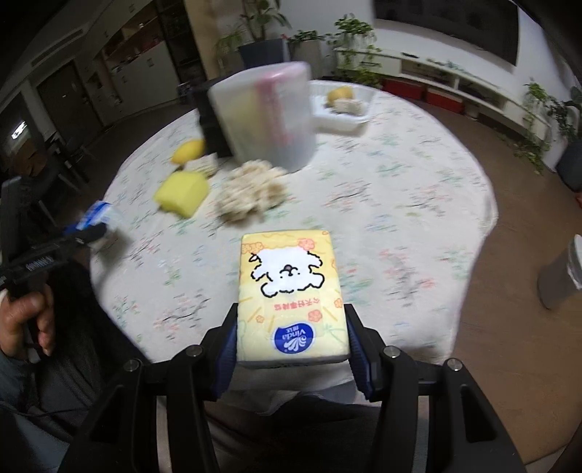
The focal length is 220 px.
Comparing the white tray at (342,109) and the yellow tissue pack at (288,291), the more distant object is the white tray.
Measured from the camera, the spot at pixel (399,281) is 170mm away.
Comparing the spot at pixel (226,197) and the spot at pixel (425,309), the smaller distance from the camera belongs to the spot at pixel (425,309).
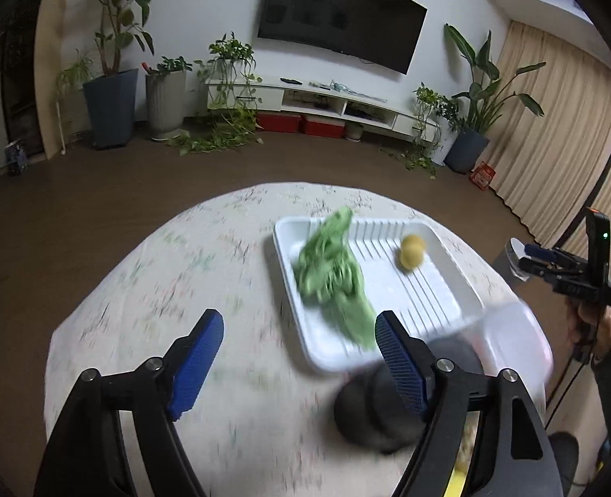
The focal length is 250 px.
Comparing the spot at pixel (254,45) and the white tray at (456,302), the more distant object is the spot at pixel (254,45).
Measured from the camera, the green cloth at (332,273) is 247mm away.
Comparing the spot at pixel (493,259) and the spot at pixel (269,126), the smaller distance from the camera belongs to the spot at pixel (493,259).
